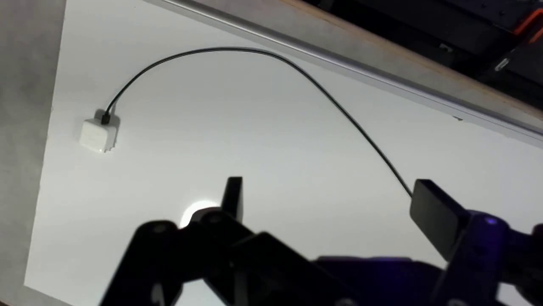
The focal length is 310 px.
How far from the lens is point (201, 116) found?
0.495m

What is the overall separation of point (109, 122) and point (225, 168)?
8.18 inches

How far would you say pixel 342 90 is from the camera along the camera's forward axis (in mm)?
456

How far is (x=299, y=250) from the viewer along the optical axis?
52.4cm

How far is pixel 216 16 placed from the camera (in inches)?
17.78

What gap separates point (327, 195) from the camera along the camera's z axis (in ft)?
1.627

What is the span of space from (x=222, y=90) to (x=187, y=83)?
0.057m

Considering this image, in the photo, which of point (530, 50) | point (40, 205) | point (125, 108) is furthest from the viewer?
point (40, 205)

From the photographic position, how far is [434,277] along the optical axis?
8.8cm

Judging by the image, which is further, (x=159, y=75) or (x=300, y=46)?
(x=159, y=75)

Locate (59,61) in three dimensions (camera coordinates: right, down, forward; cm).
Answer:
(-34.7, -15.1, 50.7)

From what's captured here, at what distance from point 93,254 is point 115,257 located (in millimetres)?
44

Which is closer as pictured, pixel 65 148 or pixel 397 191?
pixel 397 191

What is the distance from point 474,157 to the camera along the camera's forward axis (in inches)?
17.78

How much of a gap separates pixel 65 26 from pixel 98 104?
127 mm

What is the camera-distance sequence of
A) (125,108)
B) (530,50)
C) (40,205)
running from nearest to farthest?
(530,50) → (125,108) → (40,205)

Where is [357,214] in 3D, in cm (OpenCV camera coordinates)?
(13.5, 9.6, 49.6)

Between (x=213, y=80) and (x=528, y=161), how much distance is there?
472 millimetres

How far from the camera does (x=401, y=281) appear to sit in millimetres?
87

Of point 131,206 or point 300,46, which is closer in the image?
point 300,46

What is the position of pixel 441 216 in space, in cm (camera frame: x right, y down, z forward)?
(7.2, 2.7, 13.3)

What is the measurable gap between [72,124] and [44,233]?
9.03 inches

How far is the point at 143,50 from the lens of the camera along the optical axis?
0.484m
